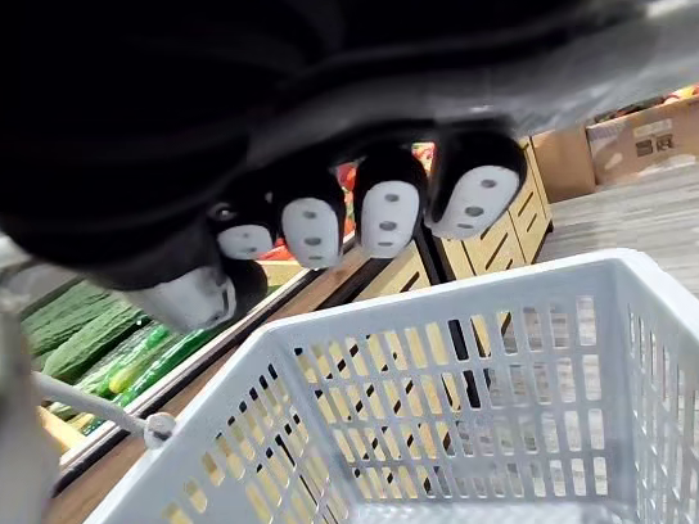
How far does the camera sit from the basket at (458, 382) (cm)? 25.9
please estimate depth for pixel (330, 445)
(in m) 0.320
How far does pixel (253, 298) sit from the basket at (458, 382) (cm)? 19.7
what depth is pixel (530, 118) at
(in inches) 3.1
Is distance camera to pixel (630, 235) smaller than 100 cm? No
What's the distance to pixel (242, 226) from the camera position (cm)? 8.0
